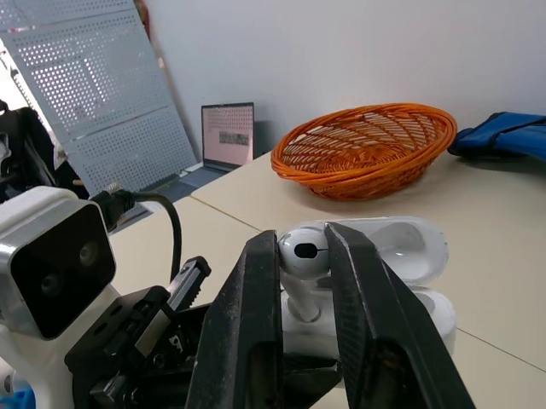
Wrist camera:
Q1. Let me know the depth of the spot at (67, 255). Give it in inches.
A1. Roughly 4.7 in from the viewpoint.

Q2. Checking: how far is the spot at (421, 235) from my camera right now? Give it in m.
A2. It's about 0.104 m away.

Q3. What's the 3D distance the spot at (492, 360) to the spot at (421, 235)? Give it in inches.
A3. About 8.7 in, straight-line.

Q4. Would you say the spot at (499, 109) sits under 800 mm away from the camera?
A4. yes

